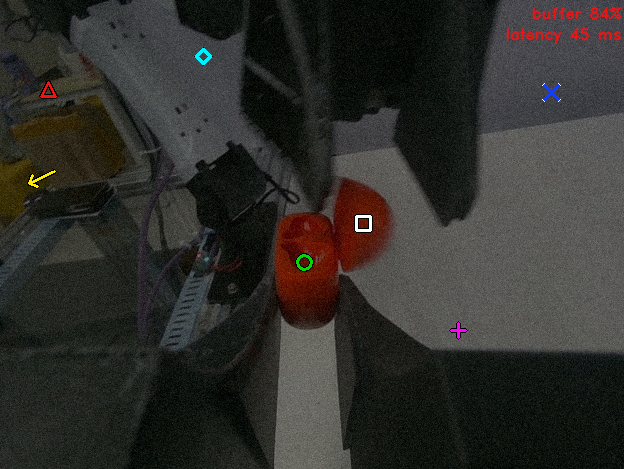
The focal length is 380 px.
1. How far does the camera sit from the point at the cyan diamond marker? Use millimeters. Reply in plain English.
Roughly 667 millimeters from the viewpoint.
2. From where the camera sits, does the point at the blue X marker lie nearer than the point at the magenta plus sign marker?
nope
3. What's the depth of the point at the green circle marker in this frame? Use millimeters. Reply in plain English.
About 120 millimeters from the camera.
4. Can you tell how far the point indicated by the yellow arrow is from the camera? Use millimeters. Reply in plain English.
Its depth is about 2100 millimeters.
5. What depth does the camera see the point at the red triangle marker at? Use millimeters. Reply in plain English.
The camera is 1796 millimeters from the point at the red triangle marker.
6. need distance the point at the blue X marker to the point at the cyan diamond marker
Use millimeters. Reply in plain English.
roughly 628 millimeters
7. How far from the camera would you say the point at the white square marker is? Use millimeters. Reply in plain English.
Roughly 111 millimeters from the viewpoint.
